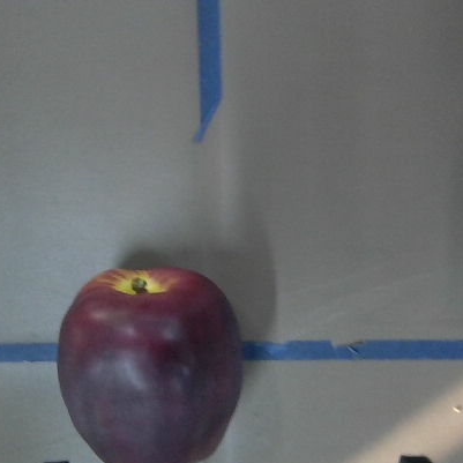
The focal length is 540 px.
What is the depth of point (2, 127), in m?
0.247
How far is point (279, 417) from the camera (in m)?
0.267
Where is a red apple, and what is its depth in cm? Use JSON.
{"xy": [151, 360], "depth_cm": 20.1}
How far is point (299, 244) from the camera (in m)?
0.248
